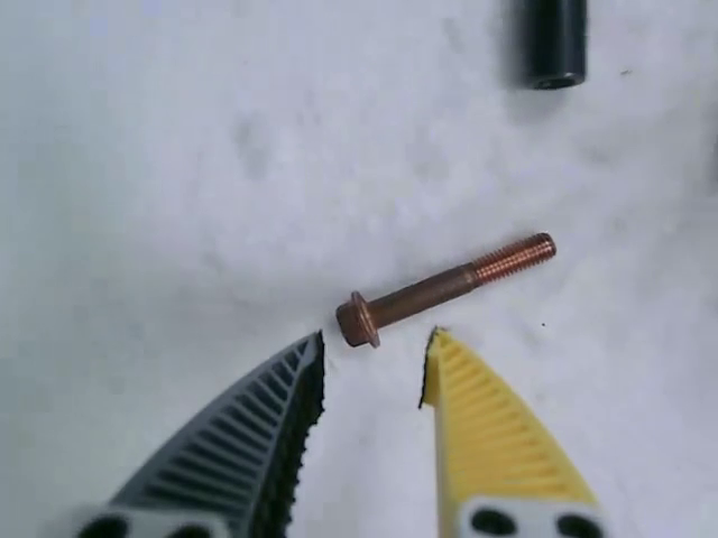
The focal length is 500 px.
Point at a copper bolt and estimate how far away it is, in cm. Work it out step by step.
Position in the image: (444, 289)
Endpoints: (340, 327), (539, 263)
Apparent span = √((539 - 340)² + (327 - 263)²) = 209 px
Physical span ≈ 6.9 cm
Depth = focal length × physical span / apparent span = 500 × 6.9 / 209 = 16.5 cm
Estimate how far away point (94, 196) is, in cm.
18.7
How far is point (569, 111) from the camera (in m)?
0.161
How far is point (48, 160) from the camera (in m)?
0.188
